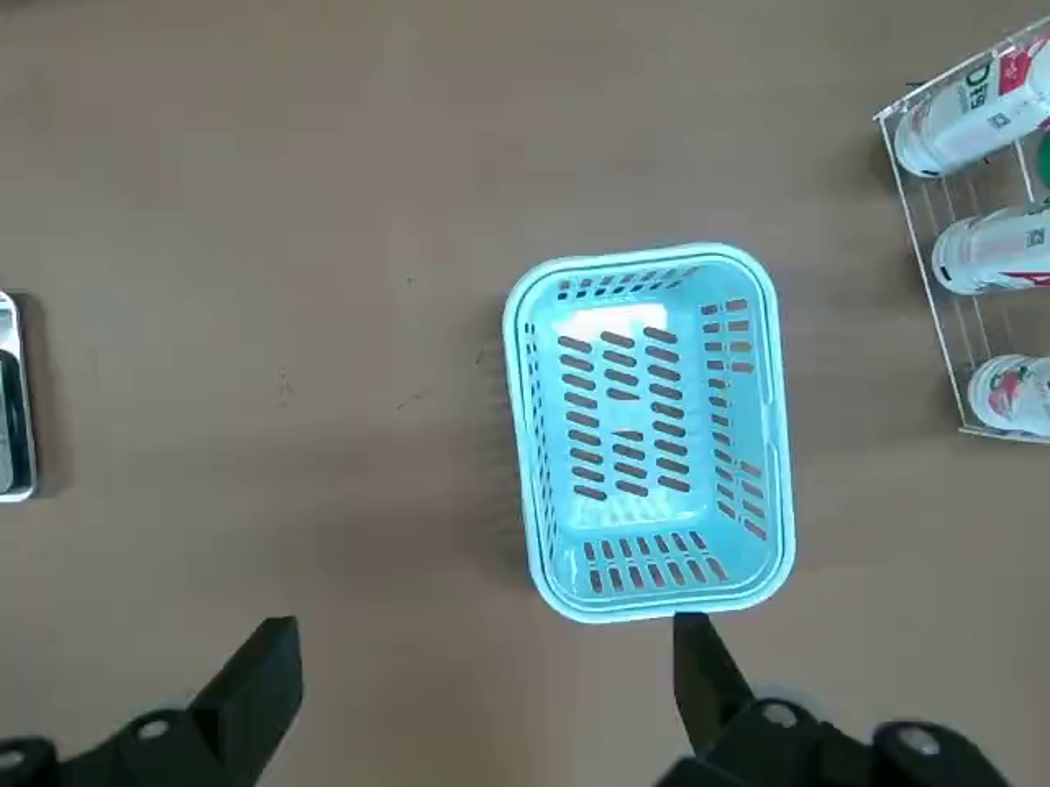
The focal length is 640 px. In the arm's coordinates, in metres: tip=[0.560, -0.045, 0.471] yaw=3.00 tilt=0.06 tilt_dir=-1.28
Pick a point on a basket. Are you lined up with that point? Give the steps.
Basket: pixel (648, 263)
Where the gripper would land: (527, 443)
Offset right in the image: about 0.088 m
Offset up in the image: about 0.132 m
Image right, in the arm's axes = (cos(yaw), sin(yaw)) = (cos(3.00), sin(3.00)) = (-0.990, 0.141)
Image up, in the arm's axes = (-sin(yaw), cos(yaw)) = (-0.141, -0.990)
Move = offset right * image right + offset up * image up = 0.088 * (-0.990, 0.141) + 0.132 * (-0.141, -0.990) = (-0.106, -0.118) m
Target = tip + move = (0.560, -0.045) + (-0.106, -0.118) = (0.454, -0.163) m
Distance to move = sqrt((-0.106)^2 + (-0.118)^2) = 0.159 m
Lined up (within 0.02 m)? 0.159 >= 0.02, so no
